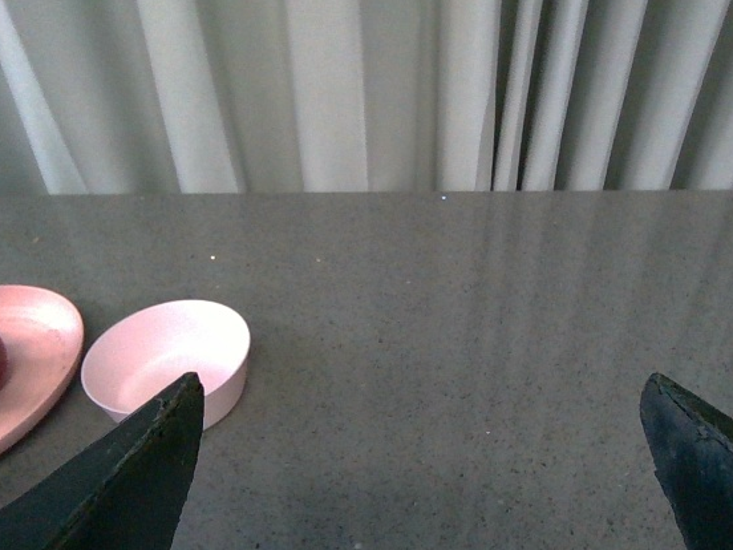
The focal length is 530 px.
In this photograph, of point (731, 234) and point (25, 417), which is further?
point (731, 234)

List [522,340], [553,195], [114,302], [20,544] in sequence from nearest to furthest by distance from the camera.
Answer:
[20,544], [522,340], [114,302], [553,195]

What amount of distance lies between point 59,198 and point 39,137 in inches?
3.28

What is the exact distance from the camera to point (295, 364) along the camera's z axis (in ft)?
1.429

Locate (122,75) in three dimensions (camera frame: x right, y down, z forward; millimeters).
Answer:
(-303, -249, 658)

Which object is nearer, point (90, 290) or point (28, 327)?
point (28, 327)

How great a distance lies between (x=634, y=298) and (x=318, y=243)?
1.097 feet

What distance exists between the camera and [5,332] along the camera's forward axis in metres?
0.473

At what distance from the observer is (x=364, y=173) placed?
2.274 feet

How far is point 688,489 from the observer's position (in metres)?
0.086

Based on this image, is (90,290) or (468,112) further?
(468,112)

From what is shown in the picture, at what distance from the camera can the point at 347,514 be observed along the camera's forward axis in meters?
0.327

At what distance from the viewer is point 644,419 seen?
10.0 centimetres

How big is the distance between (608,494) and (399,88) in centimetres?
49.0

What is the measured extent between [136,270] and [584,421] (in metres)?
0.455

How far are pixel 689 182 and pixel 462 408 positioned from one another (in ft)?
1.746

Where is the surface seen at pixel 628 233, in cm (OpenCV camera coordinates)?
(31.1, -5.0, 61.6)

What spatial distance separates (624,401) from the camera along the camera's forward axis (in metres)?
0.397

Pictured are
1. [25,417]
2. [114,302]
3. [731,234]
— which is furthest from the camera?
[731,234]

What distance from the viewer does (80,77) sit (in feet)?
2.090

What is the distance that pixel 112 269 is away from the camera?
56.5 cm

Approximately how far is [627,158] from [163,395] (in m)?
0.734

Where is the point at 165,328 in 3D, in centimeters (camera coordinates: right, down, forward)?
(-16.6, 4.4, 44.0)
